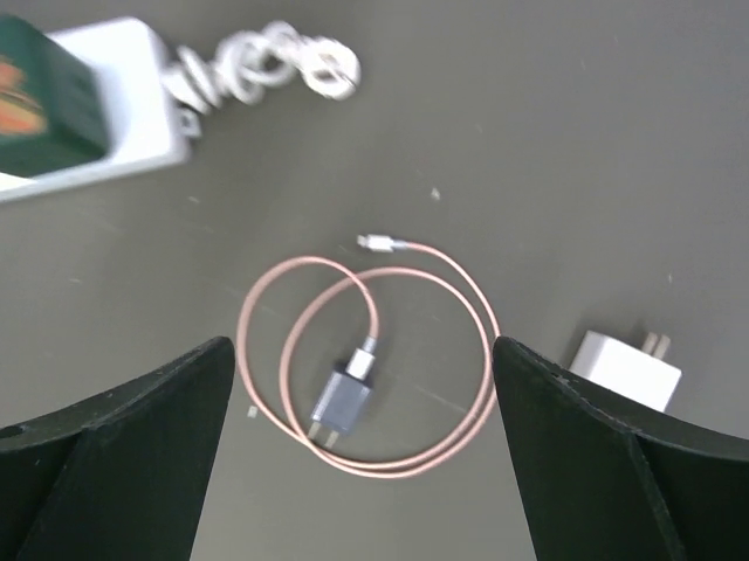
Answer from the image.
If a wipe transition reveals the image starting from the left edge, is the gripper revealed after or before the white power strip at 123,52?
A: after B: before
A
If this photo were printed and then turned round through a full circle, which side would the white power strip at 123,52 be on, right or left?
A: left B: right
A
